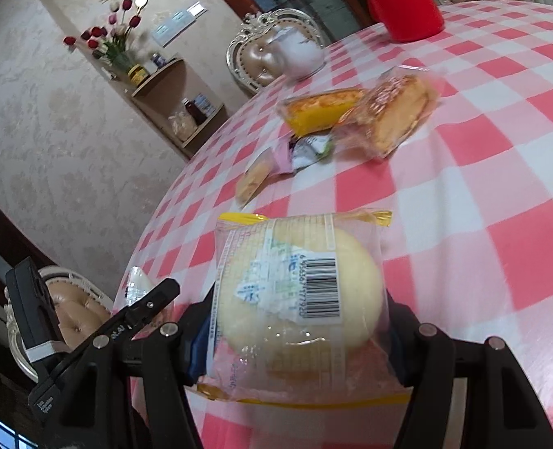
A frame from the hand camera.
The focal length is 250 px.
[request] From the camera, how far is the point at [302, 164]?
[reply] 284 millimeters or so.
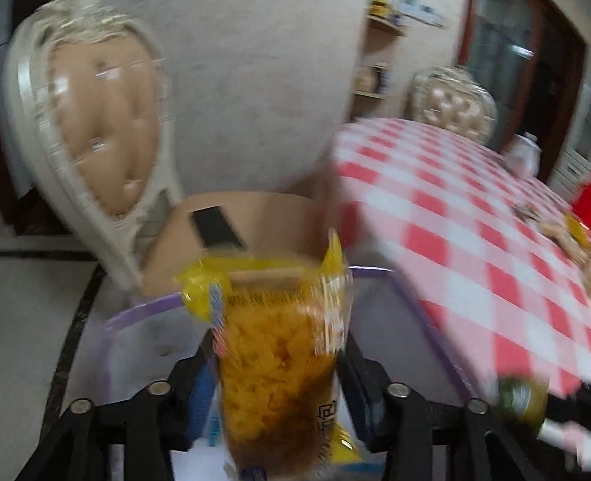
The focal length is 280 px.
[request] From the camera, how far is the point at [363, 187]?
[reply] 352 millimeters or so.
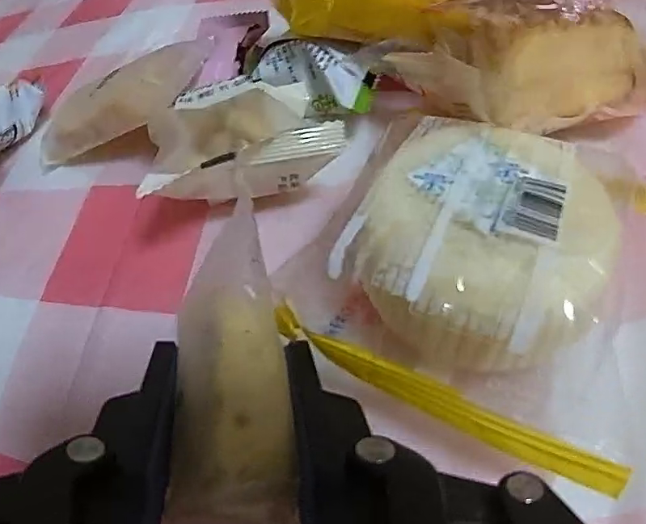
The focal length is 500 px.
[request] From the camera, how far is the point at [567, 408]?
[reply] 123 millimeters or so.
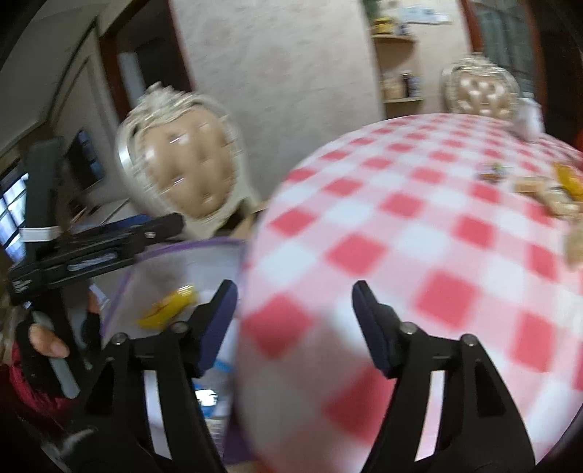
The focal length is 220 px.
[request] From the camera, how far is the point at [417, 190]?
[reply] 301 millimeters or so.
